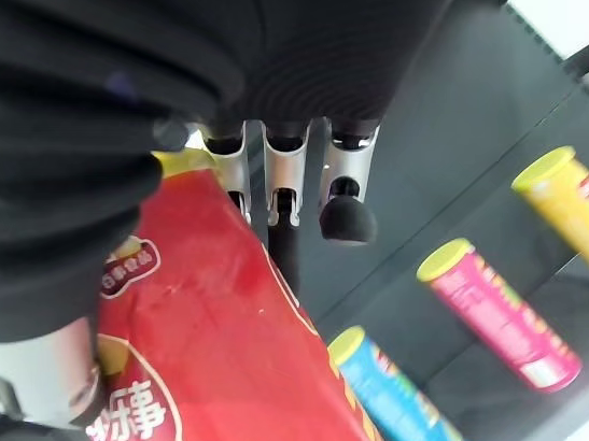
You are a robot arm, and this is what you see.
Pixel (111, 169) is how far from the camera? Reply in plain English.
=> The range from the camera to pixel (111, 169) is 58 millimeters.
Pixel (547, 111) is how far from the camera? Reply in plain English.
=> The range from the camera to pixel (547, 111) is 557 millimeters.
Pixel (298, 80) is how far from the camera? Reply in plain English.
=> The range from the camera to pixel (298, 80) is 66 millimeters.
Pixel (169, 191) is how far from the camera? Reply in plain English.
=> The range from the camera to pixel (169, 191) is 109 millimeters.
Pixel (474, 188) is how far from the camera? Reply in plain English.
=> The range from the camera to pixel (474, 188) is 574 millimeters.
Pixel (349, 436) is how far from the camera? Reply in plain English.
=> The range from the camera to pixel (349, 436) is 104 millimeters.
